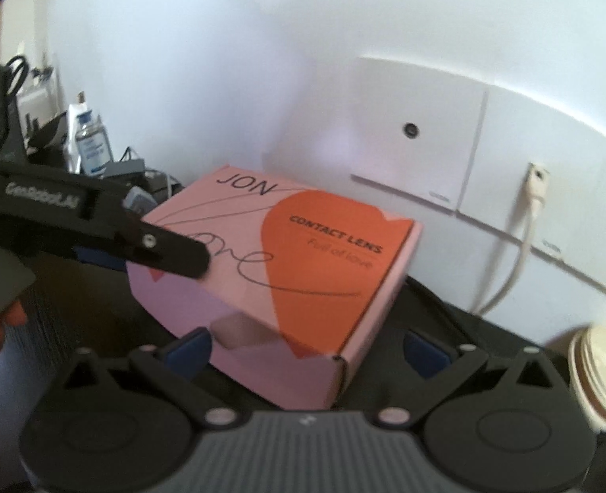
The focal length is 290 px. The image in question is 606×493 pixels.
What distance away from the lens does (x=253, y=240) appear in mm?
166

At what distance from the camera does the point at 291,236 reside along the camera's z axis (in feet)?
0.552

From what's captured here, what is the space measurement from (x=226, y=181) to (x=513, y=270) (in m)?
0.213

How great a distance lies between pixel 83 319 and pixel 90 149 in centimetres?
45.3

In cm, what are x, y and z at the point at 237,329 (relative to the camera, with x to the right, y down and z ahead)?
(-3.2, 4.1, 13.7)

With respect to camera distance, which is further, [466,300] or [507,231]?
[466,300]

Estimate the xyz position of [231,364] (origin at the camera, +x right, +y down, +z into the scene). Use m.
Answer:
(-0.040, 0.066, 0.152)

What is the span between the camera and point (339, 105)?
194mm

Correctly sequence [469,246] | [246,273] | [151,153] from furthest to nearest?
[151,153], [469,246], [246,273]

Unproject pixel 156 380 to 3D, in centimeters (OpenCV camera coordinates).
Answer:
(-4.1, 3.7, 6.7)

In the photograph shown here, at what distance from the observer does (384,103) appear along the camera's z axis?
0.565ft

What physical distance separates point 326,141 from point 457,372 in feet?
0.625

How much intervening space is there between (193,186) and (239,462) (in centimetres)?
21.5

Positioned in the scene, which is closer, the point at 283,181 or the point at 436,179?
the point at 436,179

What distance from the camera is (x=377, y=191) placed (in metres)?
0.214

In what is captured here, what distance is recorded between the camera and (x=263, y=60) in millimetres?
207

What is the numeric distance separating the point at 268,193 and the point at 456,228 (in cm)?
13.8

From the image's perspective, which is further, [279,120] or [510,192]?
[279,120]

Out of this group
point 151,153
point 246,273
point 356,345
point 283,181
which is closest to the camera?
point 356,345

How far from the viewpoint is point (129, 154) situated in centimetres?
44.3

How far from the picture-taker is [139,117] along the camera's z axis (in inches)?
14.47

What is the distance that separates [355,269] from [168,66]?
32.1 cm

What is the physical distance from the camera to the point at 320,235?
16.9 cm
